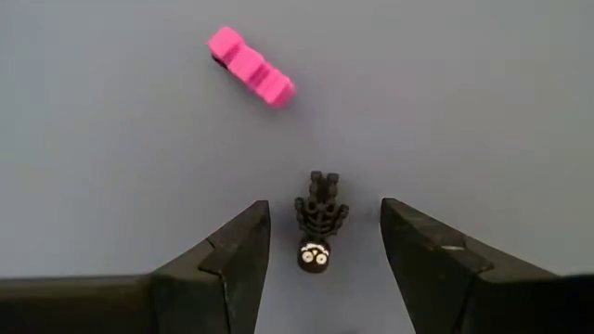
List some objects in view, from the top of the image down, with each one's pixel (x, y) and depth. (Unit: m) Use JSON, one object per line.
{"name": "pink plastic toy block", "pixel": [227, 47], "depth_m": 0.103}
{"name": "black skeleton toy figure", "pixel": [319, 215], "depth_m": 0.103}

